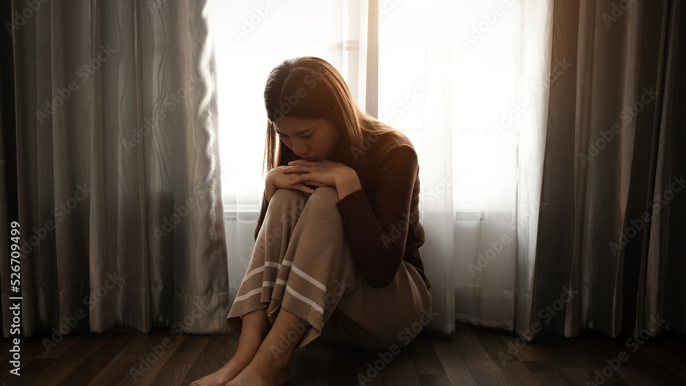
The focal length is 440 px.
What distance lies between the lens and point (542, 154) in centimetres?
153

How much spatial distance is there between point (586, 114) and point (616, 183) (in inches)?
10.5

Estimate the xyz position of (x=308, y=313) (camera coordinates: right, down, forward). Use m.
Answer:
(-0.09, 0.31, 1.12)

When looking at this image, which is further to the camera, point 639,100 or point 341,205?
point 639,100

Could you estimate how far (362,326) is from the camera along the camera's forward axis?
128 cm

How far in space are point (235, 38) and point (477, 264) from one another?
1.26 metres

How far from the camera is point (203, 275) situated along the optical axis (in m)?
1.62

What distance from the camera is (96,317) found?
1.60 metres

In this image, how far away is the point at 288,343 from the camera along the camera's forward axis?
1139 millimetres

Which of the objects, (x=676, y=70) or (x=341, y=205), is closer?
(x=341, y=205)

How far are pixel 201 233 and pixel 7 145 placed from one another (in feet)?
2.62

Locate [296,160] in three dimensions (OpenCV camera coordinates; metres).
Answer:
(-0.16, -0.11, 1.51)

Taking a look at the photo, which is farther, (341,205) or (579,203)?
(579,203)

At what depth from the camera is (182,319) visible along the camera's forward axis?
1.64m

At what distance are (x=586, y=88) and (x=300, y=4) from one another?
3.56 feet

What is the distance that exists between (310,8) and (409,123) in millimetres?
573

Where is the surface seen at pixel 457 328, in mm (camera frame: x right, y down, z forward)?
(437, 517, 1688)

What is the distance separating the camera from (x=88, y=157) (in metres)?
1.67

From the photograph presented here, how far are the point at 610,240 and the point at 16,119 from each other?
86.2 inches

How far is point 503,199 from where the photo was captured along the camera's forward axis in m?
1.66

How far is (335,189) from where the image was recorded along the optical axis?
4.10 ft
